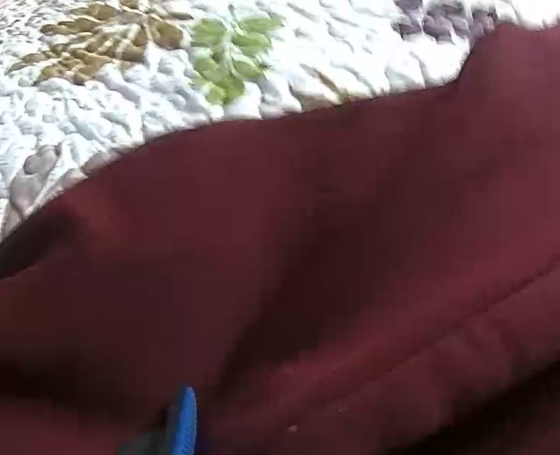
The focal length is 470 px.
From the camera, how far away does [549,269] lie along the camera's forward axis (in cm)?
9.4

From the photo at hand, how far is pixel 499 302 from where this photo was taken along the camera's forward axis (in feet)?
0.293

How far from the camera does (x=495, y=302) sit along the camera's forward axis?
89 mm

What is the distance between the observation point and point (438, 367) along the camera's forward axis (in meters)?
0.083

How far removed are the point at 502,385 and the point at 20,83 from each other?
0.831ft

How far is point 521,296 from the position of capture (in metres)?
0.089

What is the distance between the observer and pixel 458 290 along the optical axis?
0.306 feet

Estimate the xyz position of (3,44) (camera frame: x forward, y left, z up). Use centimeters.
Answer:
(26.2, 18.4, 13.3)

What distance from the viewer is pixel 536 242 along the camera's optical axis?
9.9cm

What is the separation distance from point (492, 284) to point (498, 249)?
0.011 meters

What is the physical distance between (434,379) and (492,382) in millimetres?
14

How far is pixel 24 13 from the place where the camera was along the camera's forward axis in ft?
0.975

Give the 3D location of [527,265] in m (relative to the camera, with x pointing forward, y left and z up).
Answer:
(0.095, -0.056, -0.007)
